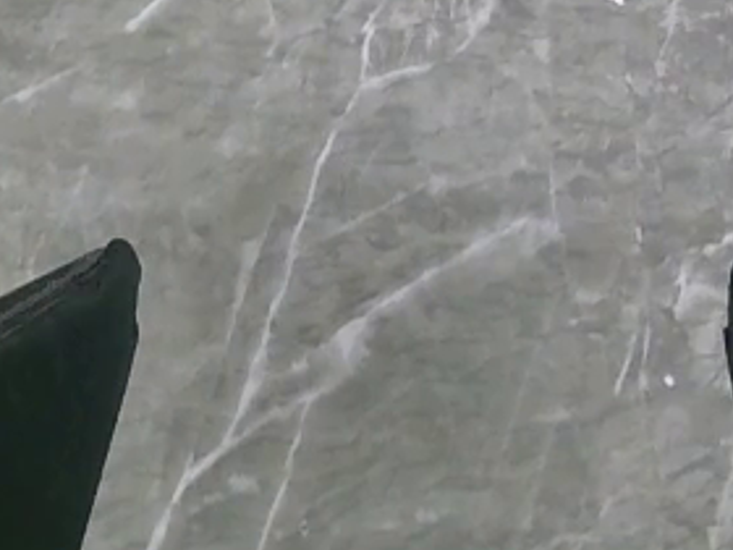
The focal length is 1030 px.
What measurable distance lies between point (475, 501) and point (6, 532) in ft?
0.806

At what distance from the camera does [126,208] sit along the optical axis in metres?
0.338

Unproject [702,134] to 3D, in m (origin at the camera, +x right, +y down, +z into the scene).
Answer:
(0.138, -0.057, 0.405)

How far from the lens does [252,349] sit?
1.111 feet

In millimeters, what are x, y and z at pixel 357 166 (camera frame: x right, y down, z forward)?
(-3, -39, 362)

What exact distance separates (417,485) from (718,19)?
0.775 feet

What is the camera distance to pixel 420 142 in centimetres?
37.1

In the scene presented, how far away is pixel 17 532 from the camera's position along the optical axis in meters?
0.119

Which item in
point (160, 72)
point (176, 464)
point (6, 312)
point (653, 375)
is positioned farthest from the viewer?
point (653, 375)

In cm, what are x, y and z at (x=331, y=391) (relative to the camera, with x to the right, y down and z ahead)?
(-1.1, 3.7, 34.2)

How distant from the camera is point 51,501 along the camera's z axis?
128mm

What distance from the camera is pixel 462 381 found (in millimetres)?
355

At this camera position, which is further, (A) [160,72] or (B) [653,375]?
(B) [653,375]

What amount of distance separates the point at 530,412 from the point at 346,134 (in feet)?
0.381

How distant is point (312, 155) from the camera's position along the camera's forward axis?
0.359 meters

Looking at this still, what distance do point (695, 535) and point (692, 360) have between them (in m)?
0.062

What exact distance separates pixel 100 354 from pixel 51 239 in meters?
0.199

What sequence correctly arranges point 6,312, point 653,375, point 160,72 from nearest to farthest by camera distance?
point 6,312, point 160,72, point 653,375

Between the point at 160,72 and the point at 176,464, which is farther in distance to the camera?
the point at 160,72

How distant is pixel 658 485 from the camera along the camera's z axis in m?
0.365

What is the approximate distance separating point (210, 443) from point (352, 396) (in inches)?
1.85

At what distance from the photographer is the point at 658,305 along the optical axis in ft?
1.250

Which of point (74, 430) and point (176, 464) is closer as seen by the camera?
point (74, 430)
